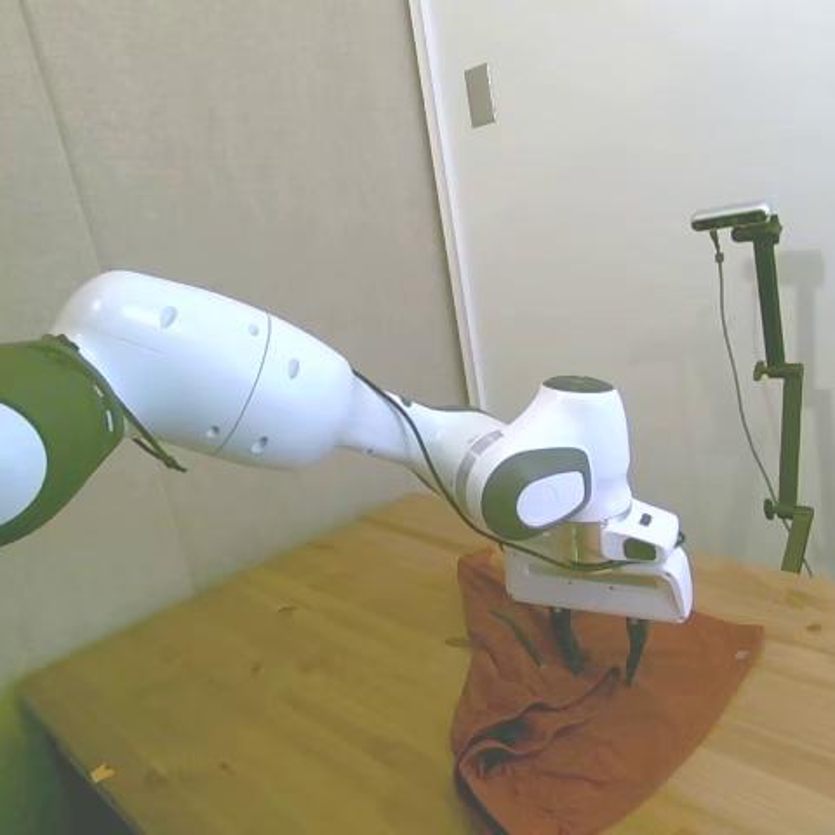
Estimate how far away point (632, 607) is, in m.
0.709
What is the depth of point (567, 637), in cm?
76.4
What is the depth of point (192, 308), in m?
0.442
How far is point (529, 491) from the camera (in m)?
0.595
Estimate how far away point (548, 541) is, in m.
0.730
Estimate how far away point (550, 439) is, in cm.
61.7
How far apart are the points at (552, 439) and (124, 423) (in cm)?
33.8
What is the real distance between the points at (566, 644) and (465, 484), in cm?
26.2
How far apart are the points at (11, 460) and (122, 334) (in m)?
0.104
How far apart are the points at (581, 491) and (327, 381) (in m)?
0.252
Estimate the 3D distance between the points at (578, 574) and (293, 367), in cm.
38.8
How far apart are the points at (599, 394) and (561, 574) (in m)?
0.213
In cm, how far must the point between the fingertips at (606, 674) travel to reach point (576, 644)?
4.6
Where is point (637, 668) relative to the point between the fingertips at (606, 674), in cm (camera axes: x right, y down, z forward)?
2.9, -1.8, -3.3
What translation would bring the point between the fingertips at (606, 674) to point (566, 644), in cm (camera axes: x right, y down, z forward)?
-4.5, -3.5, -0.7
